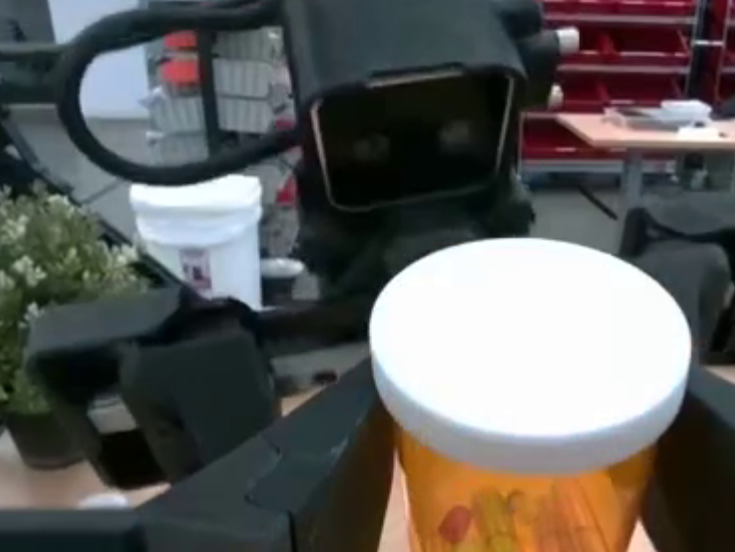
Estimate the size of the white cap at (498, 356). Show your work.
Actual size ≈ 4.3 cm
Edges: (372, 356), (690, 356)
Size in pixels = 690 - 372 = 318 px
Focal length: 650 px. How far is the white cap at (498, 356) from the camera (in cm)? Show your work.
Distance = focal length × actual size / size in pixels = 650 × 4.3 / 318 = 8.8 cm
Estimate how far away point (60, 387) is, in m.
0.14
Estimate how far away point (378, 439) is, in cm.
8.8
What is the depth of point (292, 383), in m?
0.16
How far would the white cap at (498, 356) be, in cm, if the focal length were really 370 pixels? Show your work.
Distance = focal length × actual size / size in pixels = 370 × 4.3 / 318 = 5.0 cm
